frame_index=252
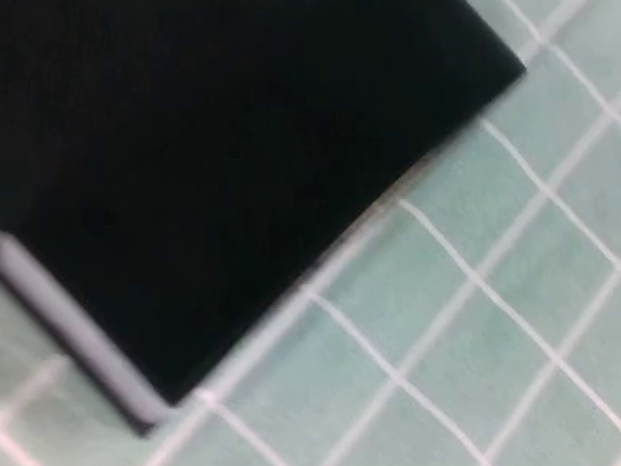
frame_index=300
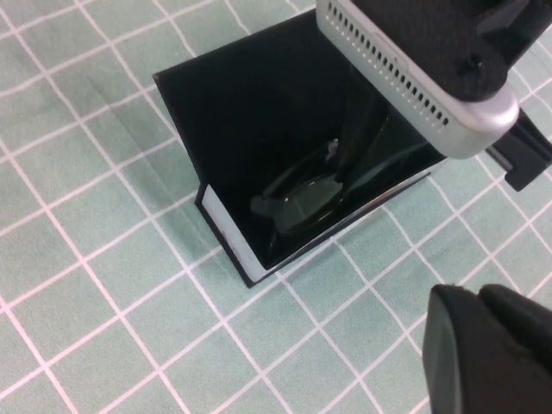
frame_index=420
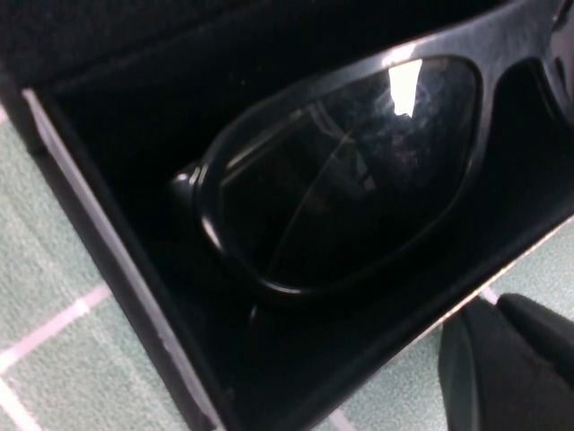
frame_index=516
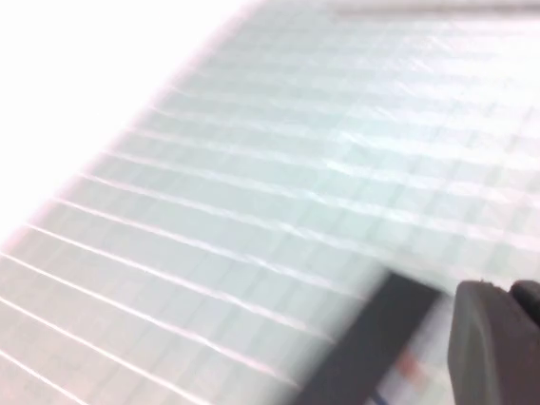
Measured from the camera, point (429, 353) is 428 millimetres away.
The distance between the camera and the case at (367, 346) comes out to 450 millimetres.
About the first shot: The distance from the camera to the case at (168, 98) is 263 millimetres.
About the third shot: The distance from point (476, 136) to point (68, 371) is 88 millimetres.
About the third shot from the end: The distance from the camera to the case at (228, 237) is 322 millimetres.
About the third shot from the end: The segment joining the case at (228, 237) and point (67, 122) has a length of 132 millimetres.
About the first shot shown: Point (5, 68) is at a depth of 235 millimetres.
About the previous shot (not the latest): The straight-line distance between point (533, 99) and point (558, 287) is 55 millimetres.
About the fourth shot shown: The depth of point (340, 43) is 774 millimetres.
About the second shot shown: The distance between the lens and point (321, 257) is 349 millimetres.
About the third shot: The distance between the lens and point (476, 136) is 103 millimetres.
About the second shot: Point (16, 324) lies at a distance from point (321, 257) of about 185 millimetres.
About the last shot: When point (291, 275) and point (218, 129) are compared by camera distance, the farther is point (218, 129).
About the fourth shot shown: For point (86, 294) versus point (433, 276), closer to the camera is point (433, 276).
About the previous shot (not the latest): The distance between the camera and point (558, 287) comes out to 138 millimetres.
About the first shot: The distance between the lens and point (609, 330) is 336 millimetres.
